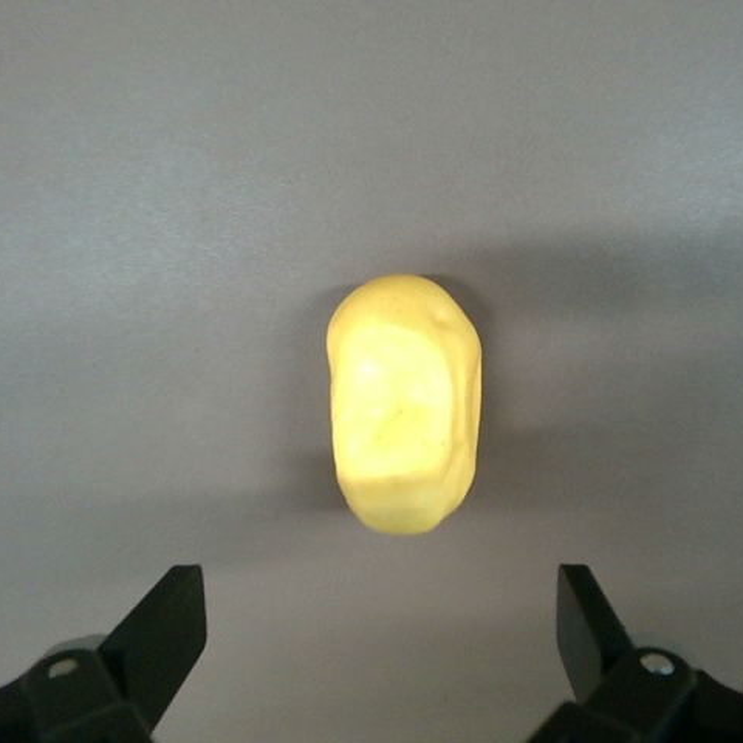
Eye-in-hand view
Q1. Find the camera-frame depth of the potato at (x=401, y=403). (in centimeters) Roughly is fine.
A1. Approximately 20 cm.

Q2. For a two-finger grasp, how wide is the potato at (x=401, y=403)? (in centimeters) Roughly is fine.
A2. 5 cm, roughly.

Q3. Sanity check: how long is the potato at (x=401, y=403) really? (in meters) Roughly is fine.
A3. Probably 0.09 m.

